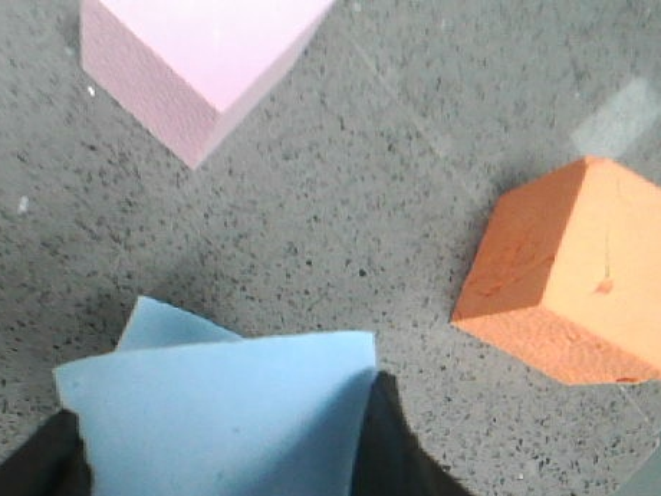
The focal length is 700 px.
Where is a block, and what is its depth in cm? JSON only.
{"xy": [578, 286], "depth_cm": 23.9}
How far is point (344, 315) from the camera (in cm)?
28.5
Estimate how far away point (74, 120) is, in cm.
27.2
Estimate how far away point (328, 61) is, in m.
0.300
